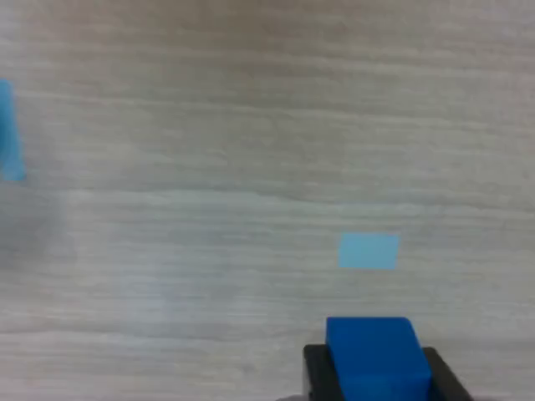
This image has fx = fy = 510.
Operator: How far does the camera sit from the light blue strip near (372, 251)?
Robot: 24.2 cm
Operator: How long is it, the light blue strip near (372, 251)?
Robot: 2.7 cm
